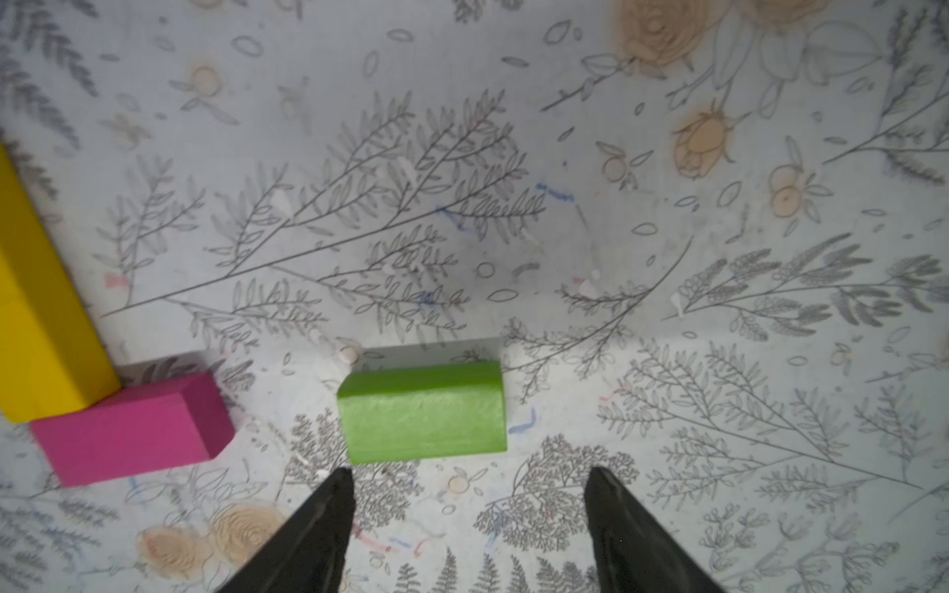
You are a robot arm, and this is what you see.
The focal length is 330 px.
What is the depth value of the magenta block seen at (163, 425)? -> 12.1 centimetres
Roughly how long would you say the green block seen at (433, 410) is? -> 6.0 centimetres
